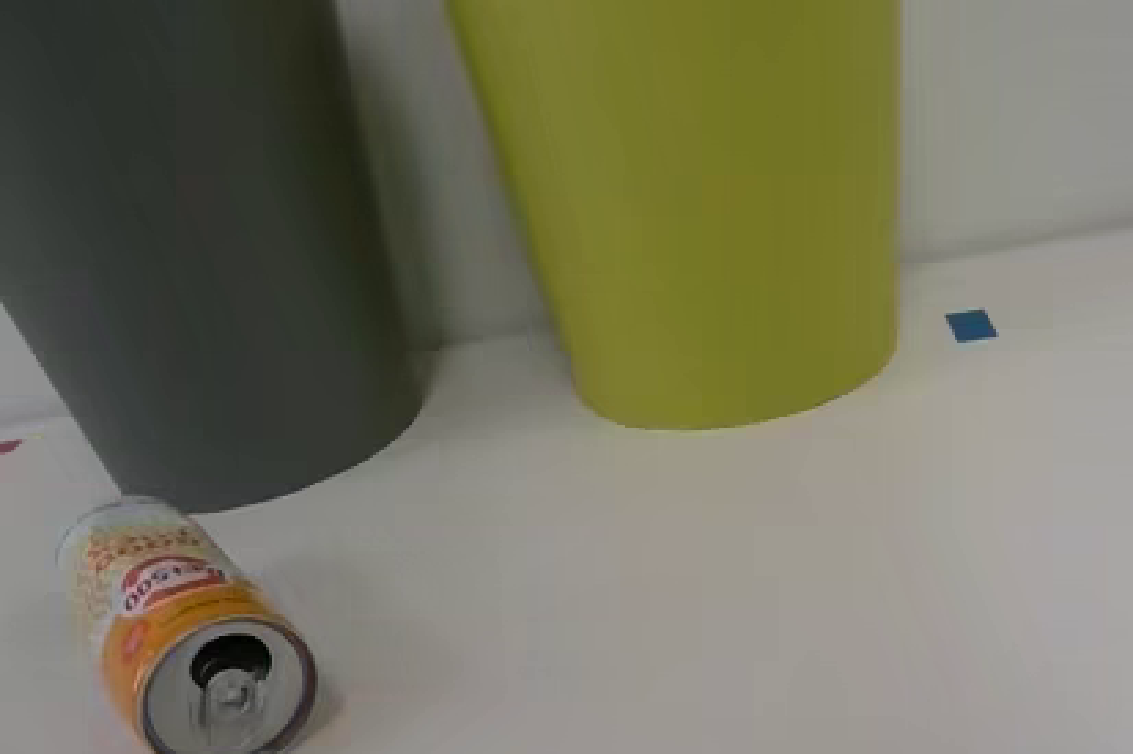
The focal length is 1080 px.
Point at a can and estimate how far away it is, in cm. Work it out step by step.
Pixel: (176, 640)
Opposite edges: (113, 699), (243, 577)
Apparent span = sqrt((243 - 113)**2 + (699 - 577)**2) = 178 px
Actual span ~ 5.2 cm
Depth = focal length * actual span / apparent span = 1080 * 5.2 / 178 = 31.6 cm
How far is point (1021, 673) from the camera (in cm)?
29.6
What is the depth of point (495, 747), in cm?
31.1
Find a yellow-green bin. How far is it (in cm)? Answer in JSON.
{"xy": [687, 78], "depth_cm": 38.7}
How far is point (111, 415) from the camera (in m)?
0.470
